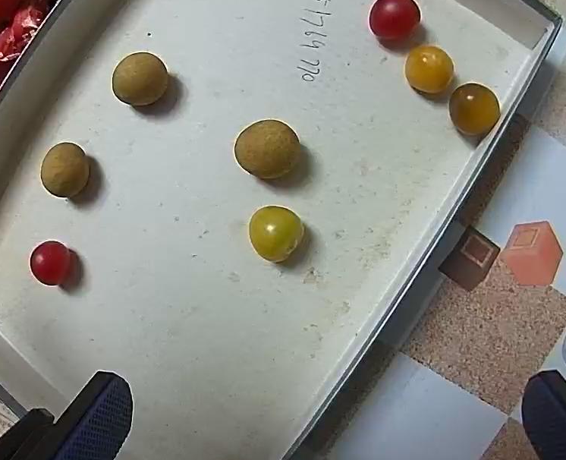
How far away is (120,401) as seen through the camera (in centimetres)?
10.4

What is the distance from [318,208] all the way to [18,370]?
174 mm

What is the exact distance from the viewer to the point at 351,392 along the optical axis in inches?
7.94

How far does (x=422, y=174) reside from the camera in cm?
20.1

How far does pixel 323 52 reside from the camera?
0.684 ft

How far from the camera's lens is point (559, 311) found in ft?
0.629

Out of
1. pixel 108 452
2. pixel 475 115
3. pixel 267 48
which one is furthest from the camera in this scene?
pixel 267 48

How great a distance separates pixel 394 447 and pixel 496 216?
0.389ft

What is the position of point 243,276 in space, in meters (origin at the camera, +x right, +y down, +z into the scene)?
(-0.018, 0.021, 0.205)

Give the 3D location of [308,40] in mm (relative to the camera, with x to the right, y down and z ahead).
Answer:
(11, -90, 210)

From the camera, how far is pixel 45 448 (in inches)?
2.99

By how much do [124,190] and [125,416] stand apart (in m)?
0.131

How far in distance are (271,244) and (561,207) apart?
0.455ft

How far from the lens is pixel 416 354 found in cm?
19.9

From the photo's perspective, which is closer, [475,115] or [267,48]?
[475,115]

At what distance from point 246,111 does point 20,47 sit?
12.74 inches

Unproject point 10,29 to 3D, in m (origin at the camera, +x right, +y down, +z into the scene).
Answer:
(-0.279, -0.201, 0.381)

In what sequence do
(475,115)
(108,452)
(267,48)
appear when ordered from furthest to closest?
(267,48) → (475,115) → (108,452)

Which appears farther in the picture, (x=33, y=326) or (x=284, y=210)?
(x=33, y=326)

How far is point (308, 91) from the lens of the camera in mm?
208

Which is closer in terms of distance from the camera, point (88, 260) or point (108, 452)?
point (108, 452)

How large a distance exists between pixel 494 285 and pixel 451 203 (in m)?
0.049

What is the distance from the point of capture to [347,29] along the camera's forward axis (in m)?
0.208
